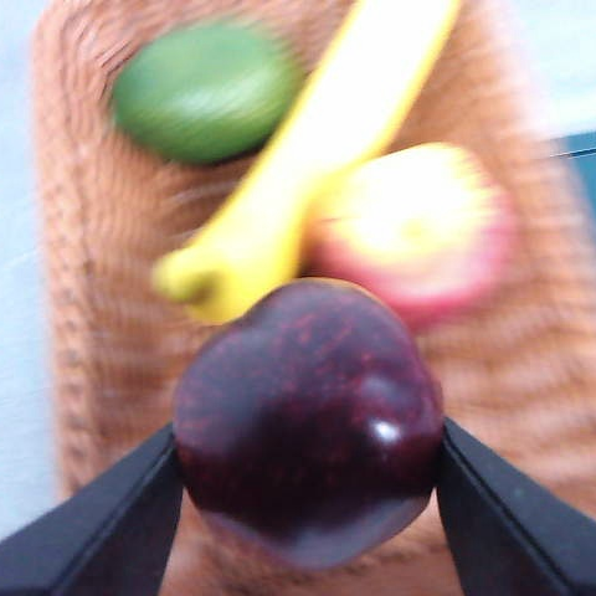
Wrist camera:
Is the wicker basket nearer the camera than the plum, or is it the reverse?
Answer: Pretty sure it's the plum.
Can I get the width of the green fruit? Answer in centimetres. No need to be exact.
Answer: Approximately 6 centimetres.
What's the depth to the red apple? Answer in centimetres. No need to be exact.
Answer: Around 20 centimetres.
What is the distance between the camera and the banana? Answer in centimetres. No need to be exact.
Answer: 22 centimetres, roughly.
